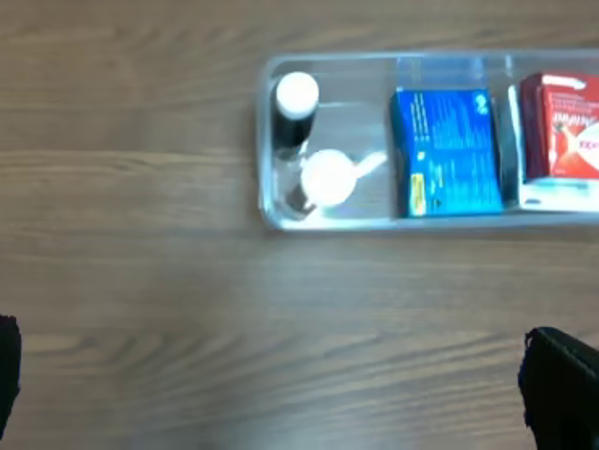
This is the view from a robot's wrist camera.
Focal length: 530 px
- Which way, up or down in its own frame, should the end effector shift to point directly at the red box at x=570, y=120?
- Down
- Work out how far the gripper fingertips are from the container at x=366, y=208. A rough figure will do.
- 391 millimeters
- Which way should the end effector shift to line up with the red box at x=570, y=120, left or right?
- Right
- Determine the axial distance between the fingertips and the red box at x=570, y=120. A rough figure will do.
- 317 millimeters
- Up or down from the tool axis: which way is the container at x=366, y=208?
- Down
